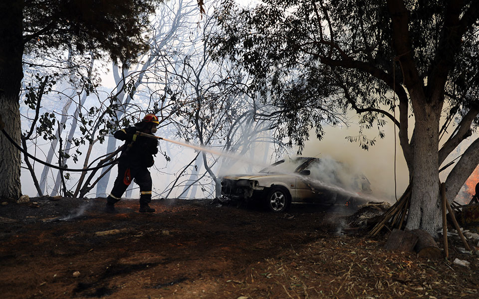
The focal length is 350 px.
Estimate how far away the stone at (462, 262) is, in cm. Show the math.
Opposite edges: (453, 260), (469, 265)
Real size: about 22.9 cm
Apparent size = sqrt((469 - 453)^2 + (265 - 260)^2) = 17 px
Distance from the camera = focal length * real size / apparent size = 350 * 22.9 / 17 = 471.5 cm
